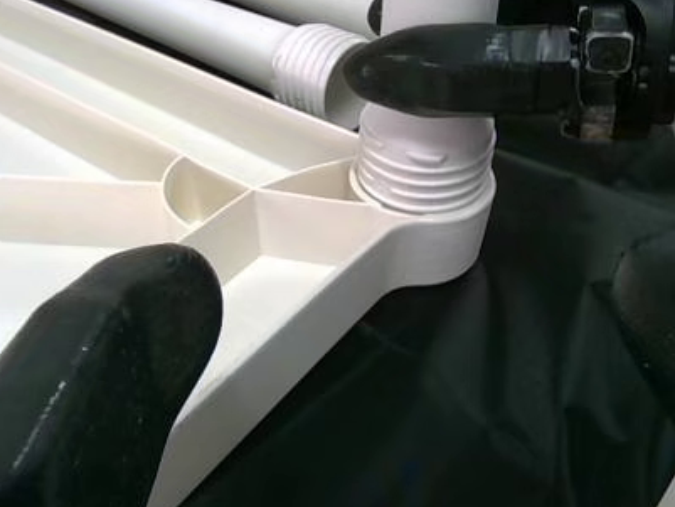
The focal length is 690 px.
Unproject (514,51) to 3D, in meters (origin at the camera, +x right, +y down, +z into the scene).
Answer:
(0.044, -0.050, 0.166)

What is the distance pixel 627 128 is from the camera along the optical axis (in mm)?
183

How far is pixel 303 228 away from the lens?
0.210 metres

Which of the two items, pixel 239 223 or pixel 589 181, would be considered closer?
pixel 239 223

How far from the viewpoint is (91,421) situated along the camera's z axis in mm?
66

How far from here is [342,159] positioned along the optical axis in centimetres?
23.3

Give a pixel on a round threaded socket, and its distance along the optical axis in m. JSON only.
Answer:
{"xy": [423, 194], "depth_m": 0.207}

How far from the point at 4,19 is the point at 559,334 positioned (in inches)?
11.60

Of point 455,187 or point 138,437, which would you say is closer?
point 138,437

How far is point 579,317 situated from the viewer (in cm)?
22.1

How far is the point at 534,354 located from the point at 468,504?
54 millimetres

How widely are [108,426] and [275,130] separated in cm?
19.2

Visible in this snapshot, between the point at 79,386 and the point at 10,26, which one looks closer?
the point at 79,386

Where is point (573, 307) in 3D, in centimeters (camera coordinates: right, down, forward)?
(7.8, 1.7, 22.4)

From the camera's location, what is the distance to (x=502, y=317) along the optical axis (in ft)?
0.730

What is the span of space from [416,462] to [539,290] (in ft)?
0.257

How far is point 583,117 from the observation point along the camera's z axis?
6.98 inches

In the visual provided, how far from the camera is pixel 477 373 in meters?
0.207
